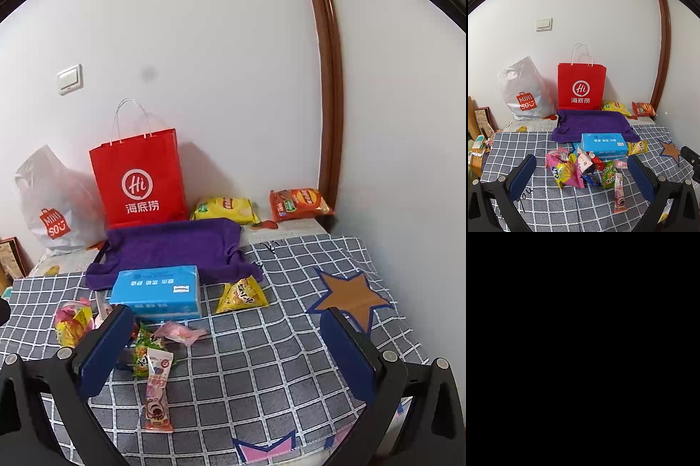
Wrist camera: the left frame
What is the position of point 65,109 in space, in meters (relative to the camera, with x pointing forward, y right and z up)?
(0.424, -0.477, 0.365)

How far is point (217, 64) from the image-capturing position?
1.518 feet

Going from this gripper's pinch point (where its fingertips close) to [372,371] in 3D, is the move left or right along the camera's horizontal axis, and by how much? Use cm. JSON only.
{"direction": "right", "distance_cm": 5.1}

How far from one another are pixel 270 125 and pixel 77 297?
0.672m

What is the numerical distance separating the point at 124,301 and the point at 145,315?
4.3 cm

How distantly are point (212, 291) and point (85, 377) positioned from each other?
36.2cm

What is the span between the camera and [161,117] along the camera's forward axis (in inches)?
20.46

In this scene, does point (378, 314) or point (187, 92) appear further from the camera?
point (187, 92)

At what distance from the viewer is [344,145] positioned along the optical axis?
23.33 inches

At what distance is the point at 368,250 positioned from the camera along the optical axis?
538 mm

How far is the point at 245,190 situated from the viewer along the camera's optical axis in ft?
2.255

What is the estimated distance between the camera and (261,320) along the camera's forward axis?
0.346 meters

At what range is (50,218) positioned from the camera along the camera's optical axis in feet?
1.507

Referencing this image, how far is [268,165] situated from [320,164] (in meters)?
0.187

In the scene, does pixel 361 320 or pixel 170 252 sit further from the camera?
pixel 170 252

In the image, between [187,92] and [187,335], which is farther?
[187,92]

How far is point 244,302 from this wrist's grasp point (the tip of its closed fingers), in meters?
0.239

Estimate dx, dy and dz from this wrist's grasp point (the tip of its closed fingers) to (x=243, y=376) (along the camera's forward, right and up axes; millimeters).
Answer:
(131, 18, -155)

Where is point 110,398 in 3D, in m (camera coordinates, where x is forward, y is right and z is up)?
(0.213, -0.176, -0.235)

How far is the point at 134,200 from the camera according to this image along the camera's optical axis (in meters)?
0.532

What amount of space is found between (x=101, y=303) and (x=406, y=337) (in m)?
0.535

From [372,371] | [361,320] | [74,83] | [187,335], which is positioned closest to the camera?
[372,371]

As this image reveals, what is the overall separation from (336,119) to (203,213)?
1.655 feet

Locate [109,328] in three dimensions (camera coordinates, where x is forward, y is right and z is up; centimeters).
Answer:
(7.8, -5.3, -4.1)

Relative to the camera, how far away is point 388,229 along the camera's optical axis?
45.0 cm

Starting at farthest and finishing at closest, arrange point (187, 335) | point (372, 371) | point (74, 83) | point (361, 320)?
point (74, 83) → point (361, 320) → point (187, 335) → point (372, 371)

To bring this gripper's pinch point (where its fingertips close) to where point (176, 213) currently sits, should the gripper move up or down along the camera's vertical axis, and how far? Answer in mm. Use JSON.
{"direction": "up", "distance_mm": 96}
